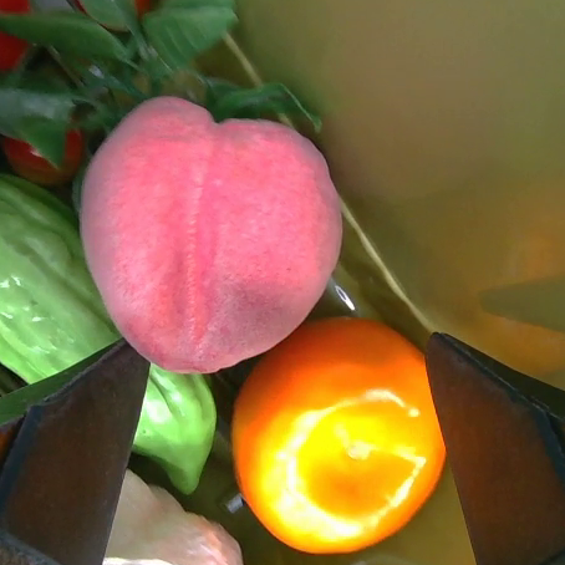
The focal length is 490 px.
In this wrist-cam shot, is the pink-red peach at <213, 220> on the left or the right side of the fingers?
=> Left!
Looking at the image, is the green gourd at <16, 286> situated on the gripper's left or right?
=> It's left for the green gourd at <16, 286>.
